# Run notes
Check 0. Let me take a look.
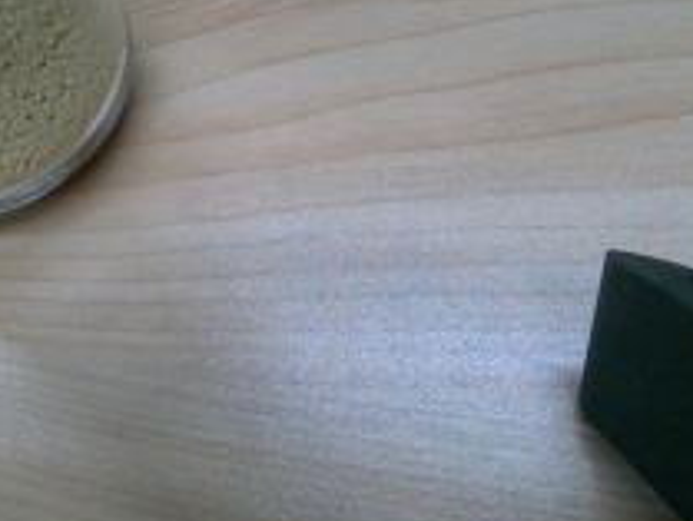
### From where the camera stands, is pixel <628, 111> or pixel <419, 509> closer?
Pixel <419, 509>.

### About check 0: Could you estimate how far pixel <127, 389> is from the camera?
Approximately 4.5 inches.

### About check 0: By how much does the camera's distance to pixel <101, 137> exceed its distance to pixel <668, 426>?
Approximately 1.9 inches.

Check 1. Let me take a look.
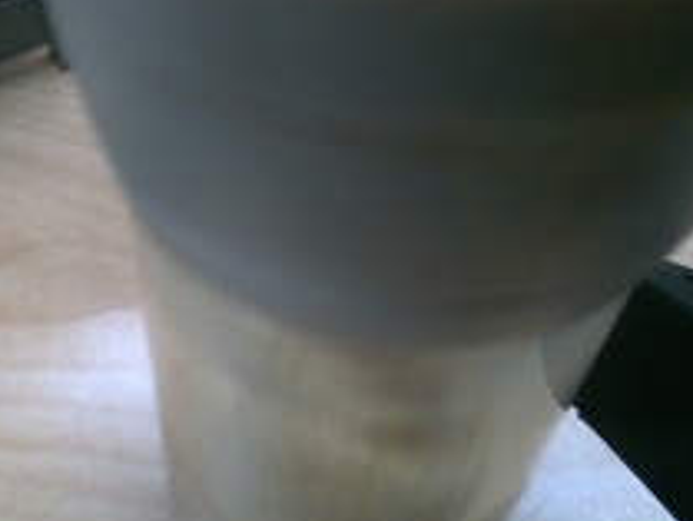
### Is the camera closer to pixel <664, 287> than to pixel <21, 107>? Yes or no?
Yes.

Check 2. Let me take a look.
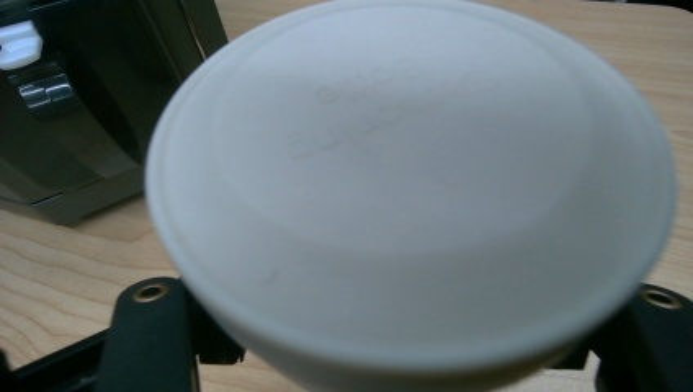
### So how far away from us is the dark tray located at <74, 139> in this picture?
Approximately 5.2 inches.

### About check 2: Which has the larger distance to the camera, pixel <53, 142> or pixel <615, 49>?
Pixel <615, 49>.

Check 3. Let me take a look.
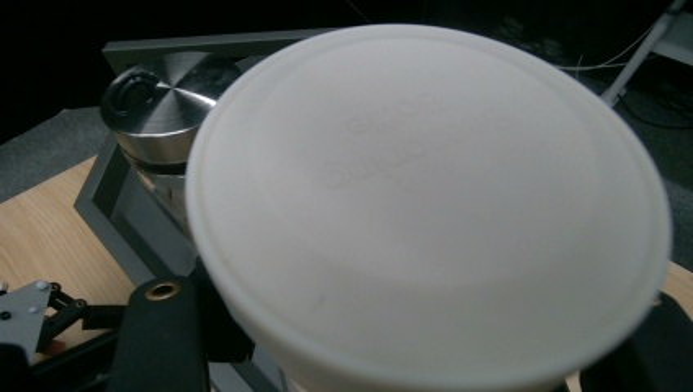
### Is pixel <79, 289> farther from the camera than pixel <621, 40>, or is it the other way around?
Pixel <621, 40>.

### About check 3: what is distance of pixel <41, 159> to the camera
Approximately 50.2 inches.

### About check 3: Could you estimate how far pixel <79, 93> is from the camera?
Approximately 44.4 inches.

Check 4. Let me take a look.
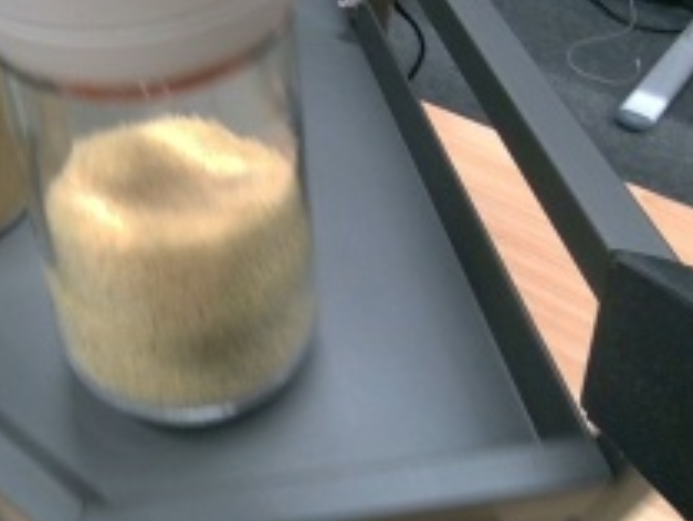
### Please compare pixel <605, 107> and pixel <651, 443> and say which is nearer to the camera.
Pixel <651, 443>.

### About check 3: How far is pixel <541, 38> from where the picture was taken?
Approximately 64.2 inches.

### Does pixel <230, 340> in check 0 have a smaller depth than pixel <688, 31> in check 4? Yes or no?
Yes.

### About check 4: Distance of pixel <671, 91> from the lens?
Approximately 58.3 inches.

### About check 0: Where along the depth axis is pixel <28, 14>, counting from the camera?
Approximately 4.3 inches.

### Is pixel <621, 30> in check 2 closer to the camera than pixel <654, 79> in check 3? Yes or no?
Yes.

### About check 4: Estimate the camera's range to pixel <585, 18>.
Approximately 67.9 inches.

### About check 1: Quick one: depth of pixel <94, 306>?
Approximately 6.7 inches.

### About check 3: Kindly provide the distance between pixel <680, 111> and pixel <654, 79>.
Approximately 6.6 inches.

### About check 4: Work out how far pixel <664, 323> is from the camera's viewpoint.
Approximately 3.5 inches.

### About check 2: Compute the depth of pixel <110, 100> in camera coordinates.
Approximately 5.7 inches.

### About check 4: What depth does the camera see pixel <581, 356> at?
Approximately 13.3 inches.

